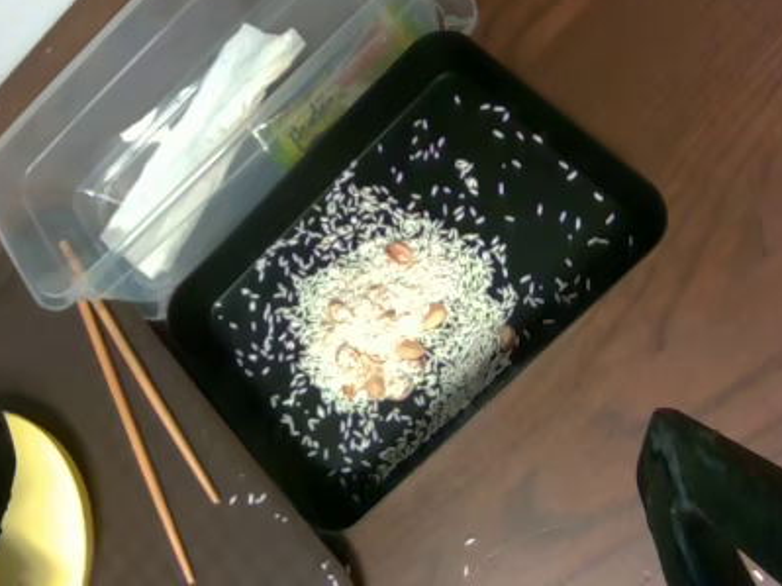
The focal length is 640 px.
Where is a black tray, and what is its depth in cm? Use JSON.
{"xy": [447, 77], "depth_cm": 42.7}
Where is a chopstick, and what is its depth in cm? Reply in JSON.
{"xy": [202, 481], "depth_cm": 43.2}
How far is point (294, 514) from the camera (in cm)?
40.4
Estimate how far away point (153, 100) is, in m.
0.490
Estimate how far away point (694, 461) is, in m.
0.081
